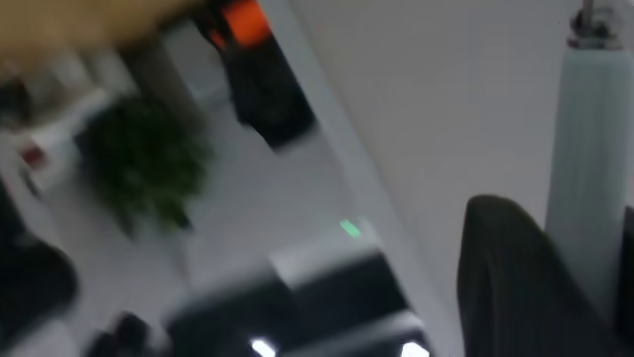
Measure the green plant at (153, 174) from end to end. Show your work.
Real size ≈ 89.8 cm
Opposite edges: (106, 111), (189, 221)
Size in pixels = √((189 − 106)² + (221 − 111)²) = 138 px
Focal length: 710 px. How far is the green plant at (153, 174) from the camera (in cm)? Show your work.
Distance from the camera = focal length × real size / size in pixels = 710 × 89.8 / 138 = 462.0 cm
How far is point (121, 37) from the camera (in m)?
4.673
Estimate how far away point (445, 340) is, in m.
1.524
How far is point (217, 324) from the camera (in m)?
4.724
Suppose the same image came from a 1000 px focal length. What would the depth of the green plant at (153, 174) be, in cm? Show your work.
Distance from the camera = focal length × real size / size in pixels = 1000 × 89.8 / 138 = 650.7 cm
